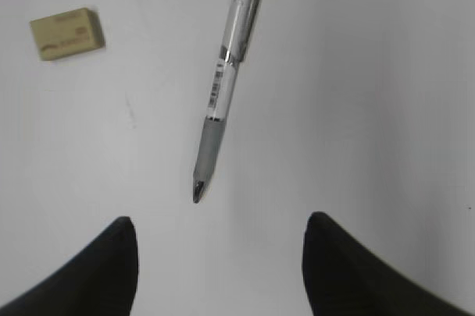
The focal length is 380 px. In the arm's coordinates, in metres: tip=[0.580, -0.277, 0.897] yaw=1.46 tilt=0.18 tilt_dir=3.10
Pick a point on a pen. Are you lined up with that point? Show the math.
Pen: pixel (243, 10)
Going straight down, the gripper lands at: (221, 159)
Error right in the image ≈ 0.012 m
Error up in the image ≈ 0.084 m
Image right, in the arm's axes = (cos(yaw), sin(yaw)) = (cos(1.46), sin(1.46)) = (0.111, 0.994)
Image up, in the arm's axes = (-sin(yaw), cos(yaw)) = (-0.994, 0.111)
Move = error right · image right + error up · image up = 0.012 · (0.111, 0.994) + 0.084 · (-0.994, 0.111) = (-0.082, 0.021) m
Target = tip + move = (0.580, -0.277) + (-0.082, 0.021) = (0.498, -0.256) m
Distance to move = √((-0.082)² + 0.021²) = 0.085 m
Lined up (within 0.02 m)? 0.085 ≥ 0.02, so no
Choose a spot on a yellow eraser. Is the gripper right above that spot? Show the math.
Yellow eraser: pixel (73, 32)
Going straight down, the gripper lands at: (221, 159)
Error right in the image ≈ -0.078 m
Error up in the image ≈ 0.072 m
Image right, in the arm's axes = (cos(yaw), sin(yaw)) = (cos(1.46), sin(1.46)) = (0.111, 0.994)
Image up, in the arm's axes = (-sin(yaw), cos(yaw)) = (-0.994, 0.111)
Move = error right · image right + error up · image up = -0.078 · (0.111, 0.994) + 0.072 · (-0.994, 0.111) = (-0.080, -0.070) m
Target = tip + move = (0.580, -0.277) + (-0.080, -0.070) = (0.500, -0.347) m
Distance to move = √((-0.080)² + (-0.070)²) = 0.106 m
Lined up (within 0.02 m)? 0.106 ≥ 0.02, so no
